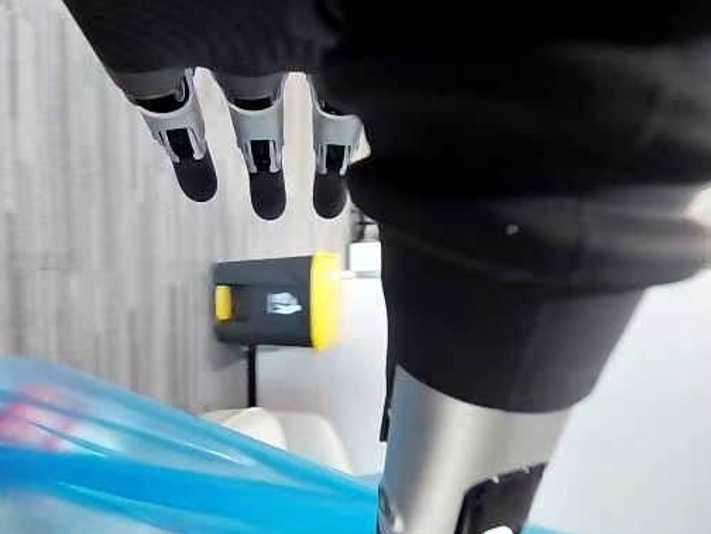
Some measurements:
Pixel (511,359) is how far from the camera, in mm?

64

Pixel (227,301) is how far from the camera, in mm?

1303

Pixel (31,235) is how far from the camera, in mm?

725

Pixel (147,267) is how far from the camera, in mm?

978

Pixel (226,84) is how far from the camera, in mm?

113

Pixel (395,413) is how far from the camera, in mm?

82

